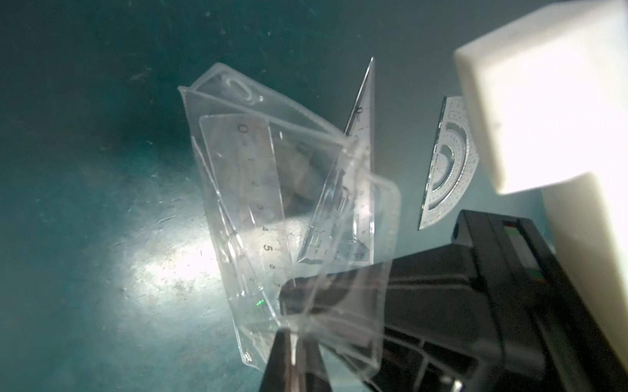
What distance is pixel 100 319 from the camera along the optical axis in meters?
0.118

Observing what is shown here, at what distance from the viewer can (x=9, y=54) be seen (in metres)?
0.076

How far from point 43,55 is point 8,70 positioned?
0.011 meters

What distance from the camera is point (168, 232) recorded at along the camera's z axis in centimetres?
12.0

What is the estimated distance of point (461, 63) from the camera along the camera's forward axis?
2.60 inches

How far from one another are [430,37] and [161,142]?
0.155 meters

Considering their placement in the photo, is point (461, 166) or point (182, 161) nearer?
point (182, 161)

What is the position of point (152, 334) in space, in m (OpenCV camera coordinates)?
(-0.090, 0.072, 0.134)

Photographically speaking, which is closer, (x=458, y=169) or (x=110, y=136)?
(x=110, y=136)

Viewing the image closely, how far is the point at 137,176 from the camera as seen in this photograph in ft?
0.346

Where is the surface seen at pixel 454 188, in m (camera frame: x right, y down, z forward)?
(0.112, -0.005, 0.219)

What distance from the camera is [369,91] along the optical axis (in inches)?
5.85

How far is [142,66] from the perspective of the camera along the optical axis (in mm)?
94

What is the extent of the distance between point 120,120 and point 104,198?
32 millimetres

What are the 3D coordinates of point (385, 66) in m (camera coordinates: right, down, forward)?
(0.038, -0.067, 0.148)

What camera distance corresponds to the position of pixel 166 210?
11.6 cm

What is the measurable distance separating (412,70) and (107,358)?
0.741 ft

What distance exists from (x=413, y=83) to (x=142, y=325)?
200 millimetres

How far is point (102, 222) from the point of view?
10.4cm

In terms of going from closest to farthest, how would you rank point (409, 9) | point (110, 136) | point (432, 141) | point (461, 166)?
point (110, 136)
point (409, 9)
point (432, 141)
point (461, 166)

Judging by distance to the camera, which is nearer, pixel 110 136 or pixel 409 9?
pixel 110 136

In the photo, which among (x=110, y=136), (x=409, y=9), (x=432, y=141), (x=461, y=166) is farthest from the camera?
(x=461, y=166)
